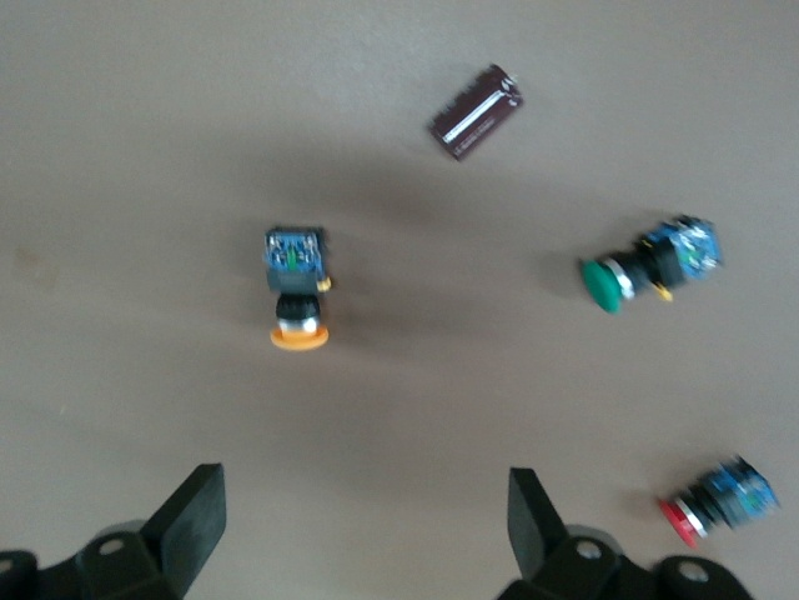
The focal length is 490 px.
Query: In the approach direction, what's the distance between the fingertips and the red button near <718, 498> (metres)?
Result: I'd say 0.201 m.
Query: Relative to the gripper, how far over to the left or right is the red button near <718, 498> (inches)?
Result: That's 10.4 in right.
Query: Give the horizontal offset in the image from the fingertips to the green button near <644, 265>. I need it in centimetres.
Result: 17.0 cm right.
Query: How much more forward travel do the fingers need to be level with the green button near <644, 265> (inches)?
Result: Still 6.1 in.
